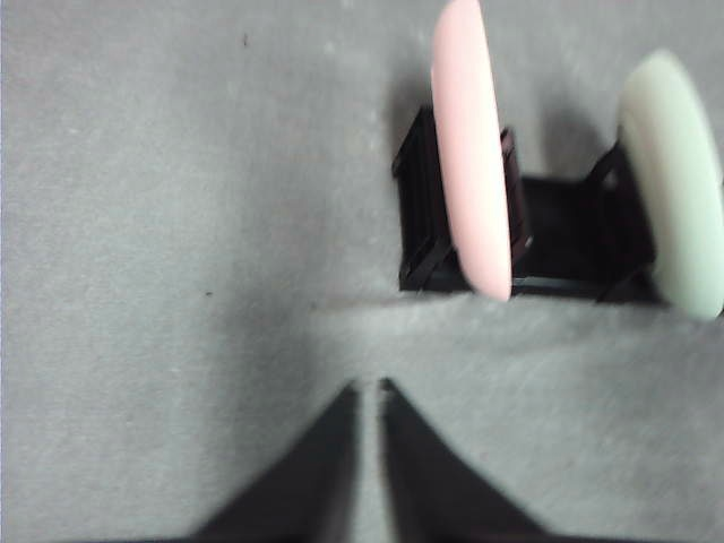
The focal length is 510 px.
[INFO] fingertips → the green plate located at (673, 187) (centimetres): 27.8
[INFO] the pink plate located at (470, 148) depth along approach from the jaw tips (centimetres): 16.5
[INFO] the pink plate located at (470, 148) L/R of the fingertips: right
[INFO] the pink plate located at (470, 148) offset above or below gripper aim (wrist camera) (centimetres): 3.8 up
